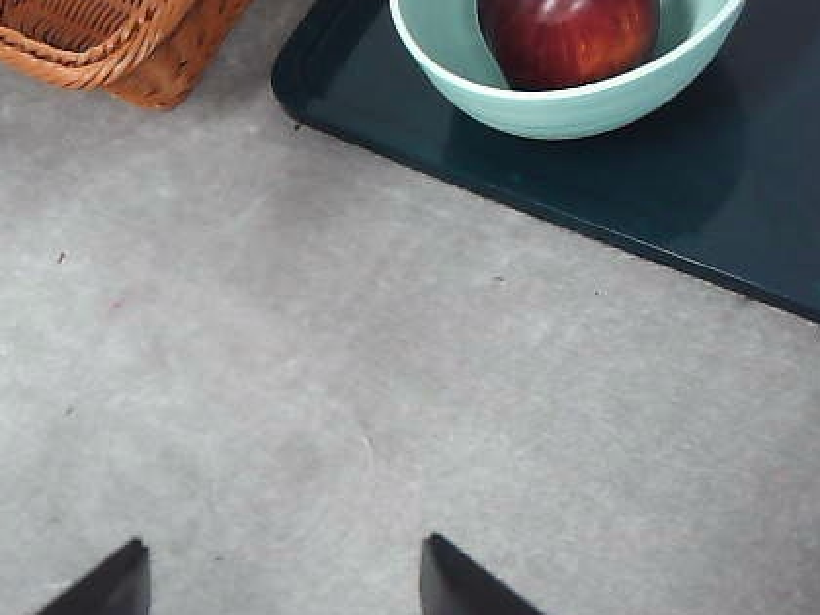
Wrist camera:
To grab the green bowl located at (x=561, y=94), do I steer left or right?
right
How far off are the gripper fingertips from the dark tray located at (x=737, y=182)? No need to be exact.
around 25cm
With 40cm more along my pointing direction, would I still be short of the green bowl located at (x=561, y=94)?
no
